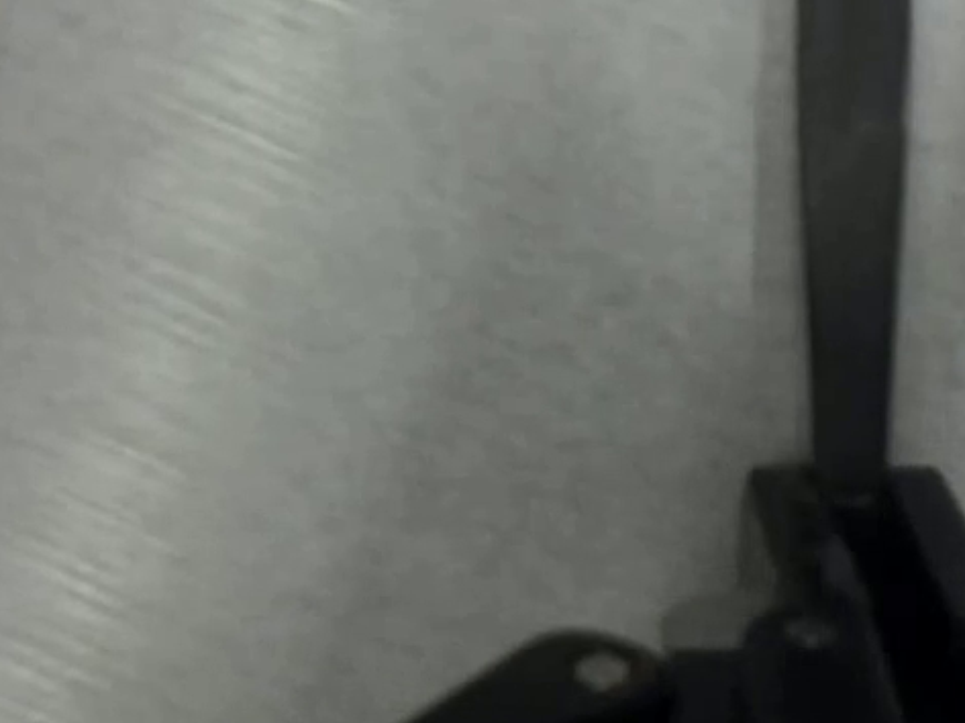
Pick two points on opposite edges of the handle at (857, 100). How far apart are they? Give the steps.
Actual size: about 1.2 cm
Edge pixels: (796, 100), (908, 100)
Size in pixels = 908 - 796 = 112 px
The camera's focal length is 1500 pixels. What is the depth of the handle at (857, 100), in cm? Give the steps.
Depth = focal length * actual size / size in pixels = 1500 * 1.2 / 112 = 16.1 cm
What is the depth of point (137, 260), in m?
0.178
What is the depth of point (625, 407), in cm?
17.5
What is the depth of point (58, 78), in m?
0.176
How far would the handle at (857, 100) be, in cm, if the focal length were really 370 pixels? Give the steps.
Depth = focal length * actual size / size in pixels = 370 * 1.2 / 112 = 4.0 cm
